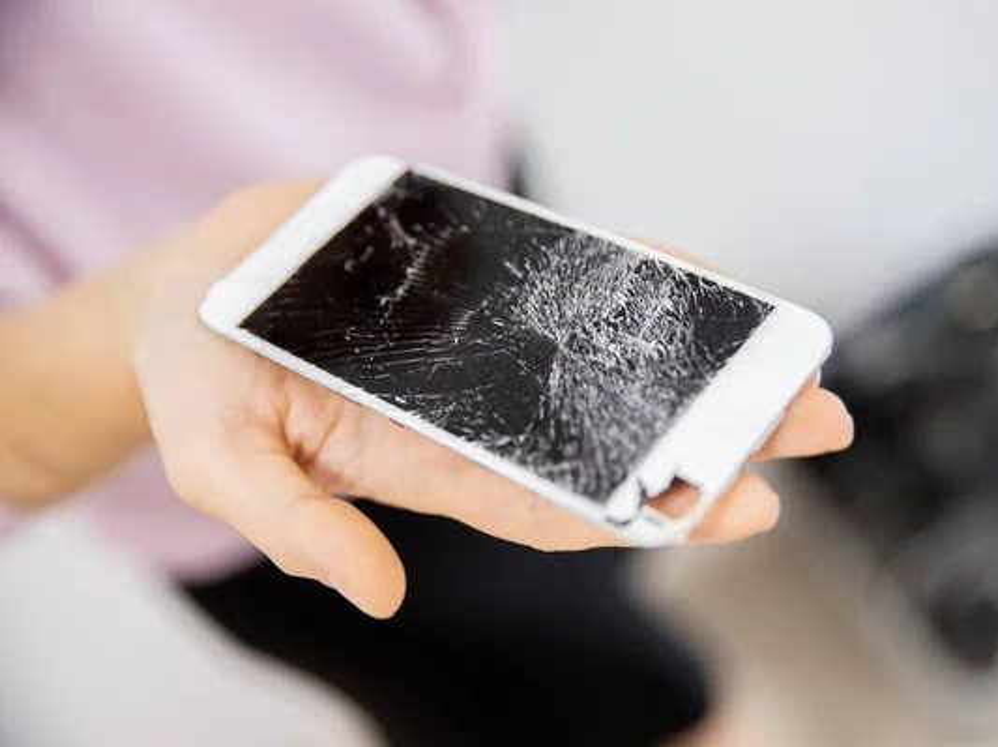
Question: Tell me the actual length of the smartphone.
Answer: around 13.4 cm

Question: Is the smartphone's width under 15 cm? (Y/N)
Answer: Y

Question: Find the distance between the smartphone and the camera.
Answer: around 37.9 cm

